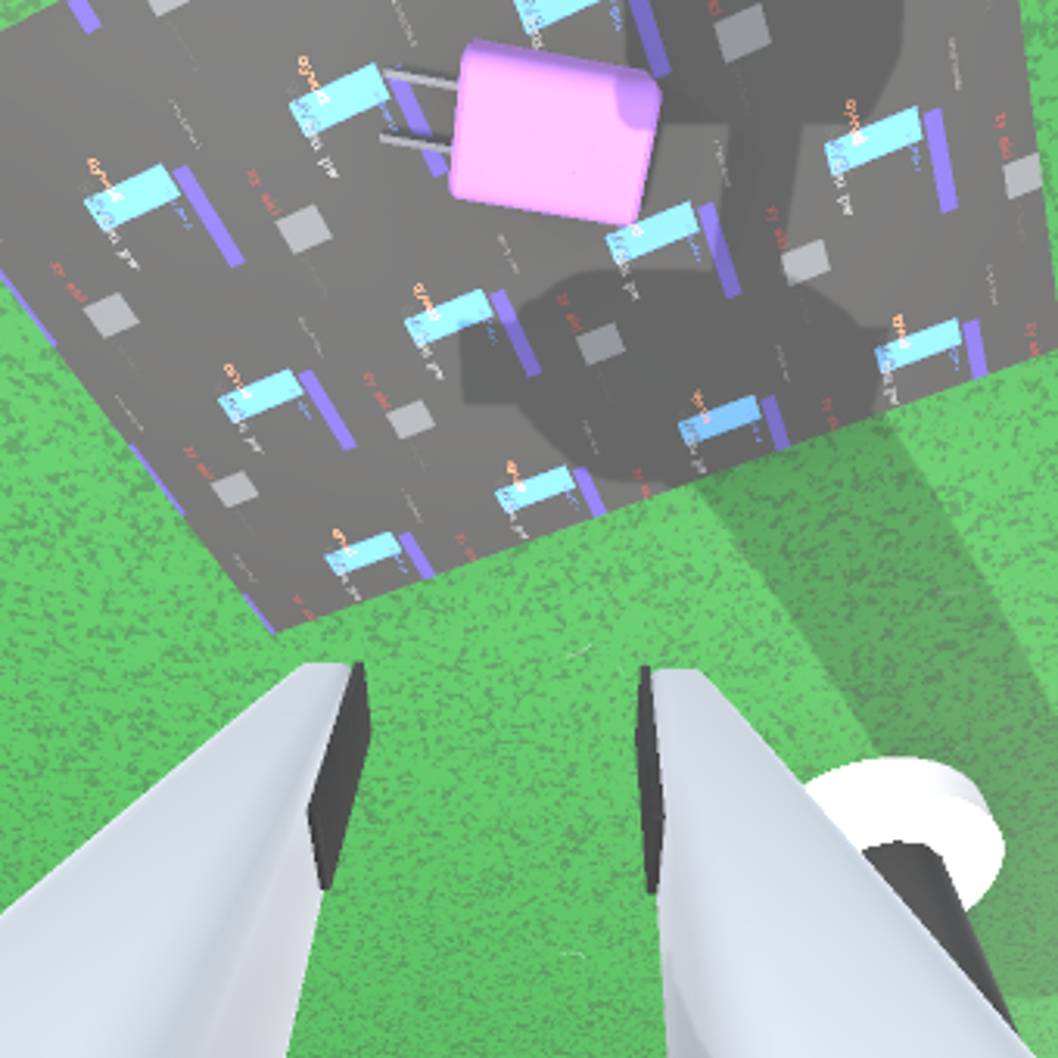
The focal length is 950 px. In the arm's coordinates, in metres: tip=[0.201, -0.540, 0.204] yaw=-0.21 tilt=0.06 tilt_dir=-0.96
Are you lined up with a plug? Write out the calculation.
Plug: at (546, 132)
Going straight down, the gripper lands at: (519, 237)
Error right in the image ≈ 0.005 m
Error up in the image ≈ 0.029 m
Image right, in the arm's axes = (cos(yaw), sin(yaw)) = (cos(-0.21), sin(-0.21)) = (0.978, -0.208)
Image up, in the arm's axes = (-sin(yaw), cos(yaw)) = (0.208, 0.978)
Move = error right × image right + error up × image up = 0.005 × (0.978, -0.208) + 0.029 × (0.208, 0.978) = (0.011, 0.027) m
New position = tip + move = (0.201, -0.540) + (0.011, 0.027) = (0.212, -0.513) m
Length of the move = √(0.011² + 0.027²) = 0.029 m
Lined up (within 0.02 m)? 0.029 ≥ 0.02, so no
